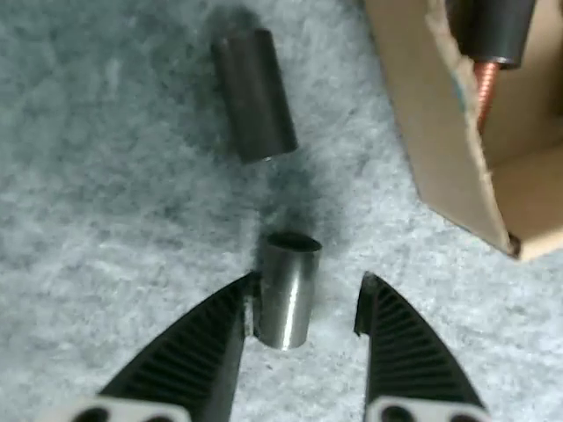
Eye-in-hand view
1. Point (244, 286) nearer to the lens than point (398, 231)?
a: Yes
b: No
a: Yes
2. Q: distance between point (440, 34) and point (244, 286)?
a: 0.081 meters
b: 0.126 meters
a: 0.081 meters
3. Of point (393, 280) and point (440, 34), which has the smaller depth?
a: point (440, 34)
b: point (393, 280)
a: point (440, 34)
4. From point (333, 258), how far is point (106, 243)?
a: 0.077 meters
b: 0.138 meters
a: 0.077 meters
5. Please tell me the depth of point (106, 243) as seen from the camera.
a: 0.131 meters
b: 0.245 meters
a: 0.131 meters
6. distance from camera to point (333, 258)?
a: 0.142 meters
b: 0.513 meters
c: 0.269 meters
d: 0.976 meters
a: 0.142 meters
